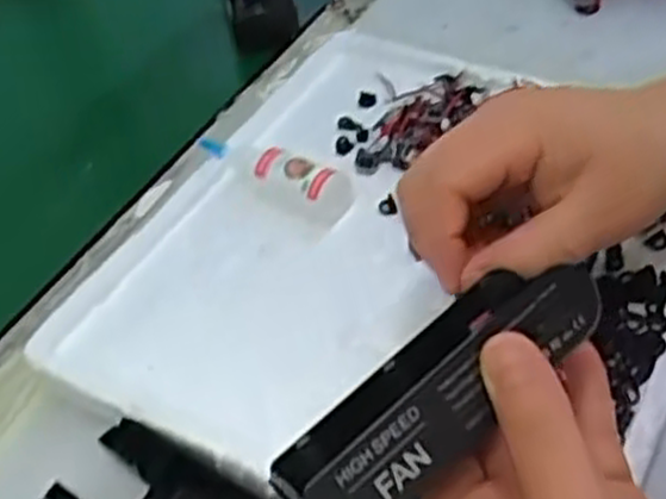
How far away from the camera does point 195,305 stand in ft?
1.395

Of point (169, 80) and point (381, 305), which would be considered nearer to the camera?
point (381, 305)

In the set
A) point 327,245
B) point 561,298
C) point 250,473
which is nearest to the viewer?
point 561,298

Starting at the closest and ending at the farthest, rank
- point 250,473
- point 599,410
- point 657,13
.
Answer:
point 599,410
point 250,473
point 657,13

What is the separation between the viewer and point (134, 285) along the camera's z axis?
43.1 cm

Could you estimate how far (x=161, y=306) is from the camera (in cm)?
42.4

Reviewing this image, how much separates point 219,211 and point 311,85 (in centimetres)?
10.9

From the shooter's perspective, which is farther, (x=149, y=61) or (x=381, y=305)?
(x=149, y=61)

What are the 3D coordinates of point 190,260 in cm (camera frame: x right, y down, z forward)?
(-6.7, 0.5, 44.2)

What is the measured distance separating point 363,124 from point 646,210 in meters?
0.205

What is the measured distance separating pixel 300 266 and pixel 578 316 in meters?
0.191

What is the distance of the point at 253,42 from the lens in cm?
59.3

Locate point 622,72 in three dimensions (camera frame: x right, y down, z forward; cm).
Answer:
(17.5, -10.7, 53.6)

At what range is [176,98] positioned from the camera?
69.7 cm

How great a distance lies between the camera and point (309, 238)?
44.4cm

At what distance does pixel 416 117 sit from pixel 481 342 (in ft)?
0.815

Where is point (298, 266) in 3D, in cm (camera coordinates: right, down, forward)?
(-1.6, 0.8, 43.8)

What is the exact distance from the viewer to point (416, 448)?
0.251 meters

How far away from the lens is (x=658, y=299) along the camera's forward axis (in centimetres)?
39.5

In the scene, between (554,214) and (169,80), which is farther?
(169,80)

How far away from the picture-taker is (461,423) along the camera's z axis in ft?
0.838

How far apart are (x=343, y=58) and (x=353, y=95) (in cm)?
3.8

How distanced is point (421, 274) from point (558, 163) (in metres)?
0.119
